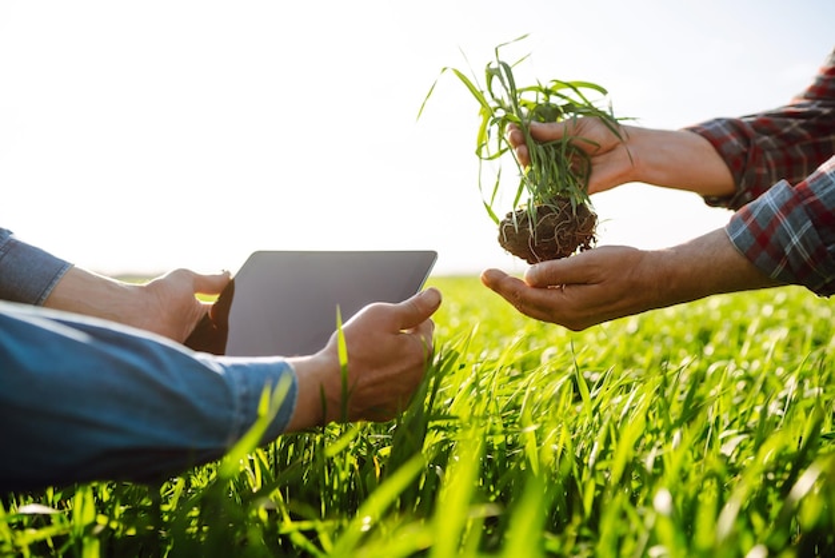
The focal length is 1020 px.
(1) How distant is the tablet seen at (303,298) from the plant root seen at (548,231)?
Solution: around 23.7 cm
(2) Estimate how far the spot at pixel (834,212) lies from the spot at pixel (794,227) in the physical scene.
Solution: around 3.2 cm
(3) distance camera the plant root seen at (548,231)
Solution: around 93.1 cm
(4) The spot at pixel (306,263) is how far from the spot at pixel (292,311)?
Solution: around 5.0 cm
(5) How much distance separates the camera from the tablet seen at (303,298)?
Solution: around 85.5 cm
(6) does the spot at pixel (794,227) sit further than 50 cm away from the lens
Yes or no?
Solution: yes
